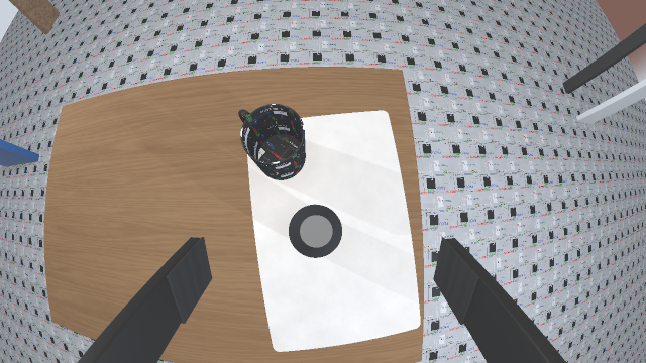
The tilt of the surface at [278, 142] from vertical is 90°.
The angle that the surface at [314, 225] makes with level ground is 0°.
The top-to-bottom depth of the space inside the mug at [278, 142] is 10.4 cm.
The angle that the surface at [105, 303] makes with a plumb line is 90°.
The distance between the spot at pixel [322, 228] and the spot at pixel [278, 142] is 22.8 cm.
